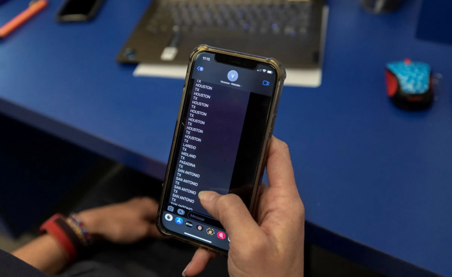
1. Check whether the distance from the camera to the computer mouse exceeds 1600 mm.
nope
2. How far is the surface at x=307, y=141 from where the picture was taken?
680 mm
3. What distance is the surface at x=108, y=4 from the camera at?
963 mm
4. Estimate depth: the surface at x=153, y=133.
713 mm
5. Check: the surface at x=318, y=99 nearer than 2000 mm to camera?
yep
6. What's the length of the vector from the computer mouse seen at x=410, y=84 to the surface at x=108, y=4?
622 mm
